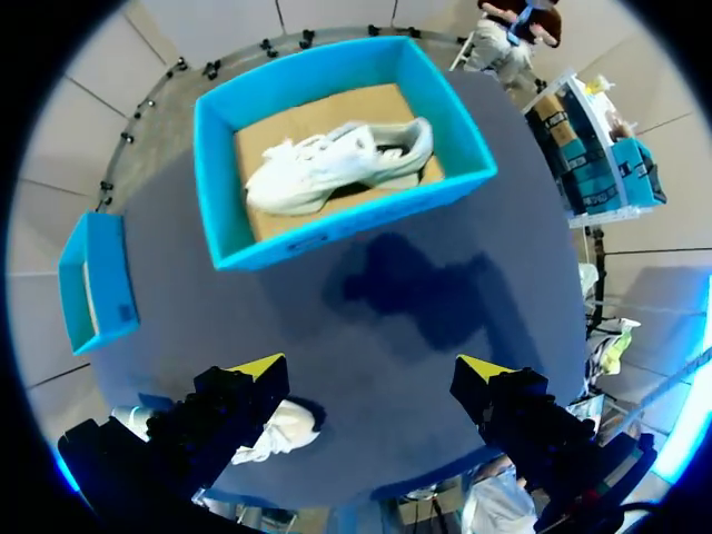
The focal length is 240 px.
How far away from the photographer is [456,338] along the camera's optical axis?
400 millimetres

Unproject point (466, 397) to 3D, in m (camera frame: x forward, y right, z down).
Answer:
(0.087, 0.042, 0.055)

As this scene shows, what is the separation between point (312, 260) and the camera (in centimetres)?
37.8

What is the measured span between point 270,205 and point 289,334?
8.50 inches

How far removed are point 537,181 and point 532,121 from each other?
1.034 meters

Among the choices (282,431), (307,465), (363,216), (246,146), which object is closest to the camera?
(363,216)

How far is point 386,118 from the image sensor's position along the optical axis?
0.376 metres

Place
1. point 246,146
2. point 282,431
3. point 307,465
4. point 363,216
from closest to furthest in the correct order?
point 363,216, point 282,431, point 246,146, point 307,465

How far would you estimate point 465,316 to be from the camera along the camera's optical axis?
400 mm

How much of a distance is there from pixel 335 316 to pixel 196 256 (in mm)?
300

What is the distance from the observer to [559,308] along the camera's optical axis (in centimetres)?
42.0

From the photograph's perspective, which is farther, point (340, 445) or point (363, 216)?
point (340, 445)

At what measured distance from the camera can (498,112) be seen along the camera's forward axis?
402 millimetres

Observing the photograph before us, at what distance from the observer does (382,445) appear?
395mm

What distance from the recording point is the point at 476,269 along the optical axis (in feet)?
1.312

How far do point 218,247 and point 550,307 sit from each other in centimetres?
62.6

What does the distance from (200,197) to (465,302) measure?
448 mm

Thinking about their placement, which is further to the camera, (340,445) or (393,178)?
(340,445)

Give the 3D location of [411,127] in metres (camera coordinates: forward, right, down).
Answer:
(0.279, 0.055, -0.205)

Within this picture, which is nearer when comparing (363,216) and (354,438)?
(363,216)

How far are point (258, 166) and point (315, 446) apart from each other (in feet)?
1.864

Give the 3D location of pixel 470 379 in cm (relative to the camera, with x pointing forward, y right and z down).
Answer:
(8.8, 4.2, 4.6)

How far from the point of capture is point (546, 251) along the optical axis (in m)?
0.414
